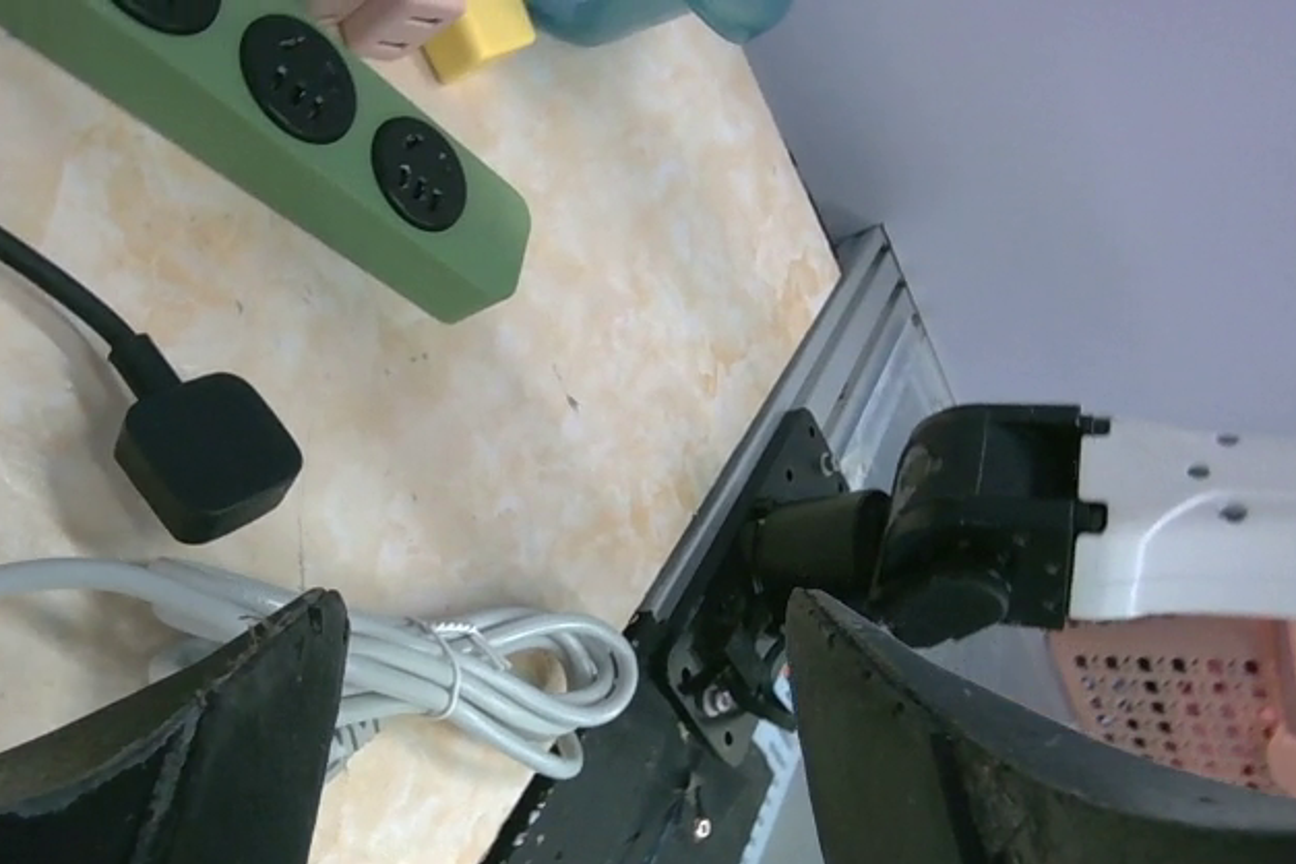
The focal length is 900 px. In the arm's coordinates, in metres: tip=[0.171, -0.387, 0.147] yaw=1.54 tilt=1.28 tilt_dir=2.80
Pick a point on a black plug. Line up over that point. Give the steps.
Black plug: pixel (205, 453)
Spot straight below the gripper: (214, 664)
Error right in the image ≈ -0.024 m
Error up in the image ≈ 0.045 m
Image right, in the arm's axes = (cos(yaw), sin(yaw)) = (cos(1.54), sin(1.54)) = (0.031, 1.000)
Image up, in the arm's axes = (-sin(yaw), cos(yaw)) = (-1.000, 0.031)
Move = error right × image right + error up × image up = -0.024 × (0.031, 1.000) + 0.045 × (-1.000, 0.031) = (-0.046, -0.023) m
Target = tip + move = (0.171, -0.387) + (-0.046, -0.023) = (0.125, -0.410) m
Length of the move = √((-0.046)² + (-0.023)²) = 0.051 m
Lined up before the move (within 0.02 m)? 0.051 ≥ 0.02, so no
